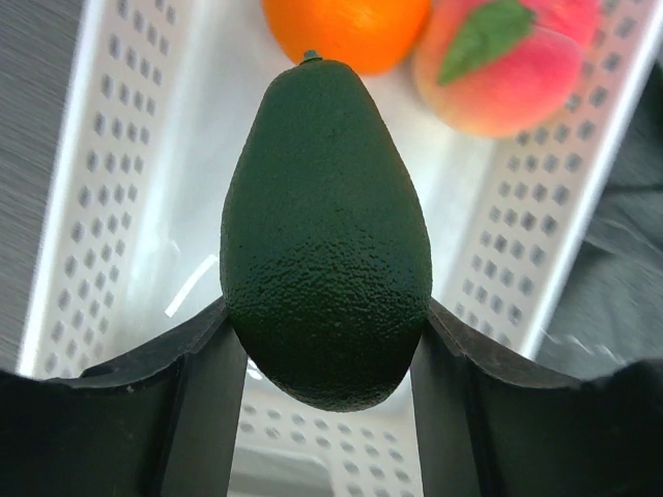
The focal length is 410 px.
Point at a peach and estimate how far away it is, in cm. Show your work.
Location: (518, 78)
Edges: (414, 68), (581, 68)
Span in the image = 581 - 414 = 167 px
Real span ≈ 7.2 cm
Depth = focal length * real span / span in the image = 410 * 7.2 / 167 = 17.7 cm
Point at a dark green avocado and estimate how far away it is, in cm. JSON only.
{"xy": [324, 207], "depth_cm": 9.6}
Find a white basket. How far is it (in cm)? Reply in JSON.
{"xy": [93, 207], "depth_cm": 17.7}
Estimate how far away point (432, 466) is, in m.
0.101
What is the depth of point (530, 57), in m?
0.166
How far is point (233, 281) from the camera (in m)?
0.105
